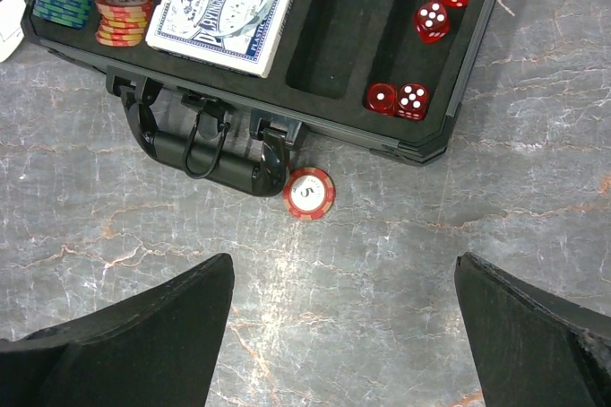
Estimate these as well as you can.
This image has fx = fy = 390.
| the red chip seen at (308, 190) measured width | 40 mm |
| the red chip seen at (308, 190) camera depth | 291 mm |
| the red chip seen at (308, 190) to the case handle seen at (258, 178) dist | 38 mm |
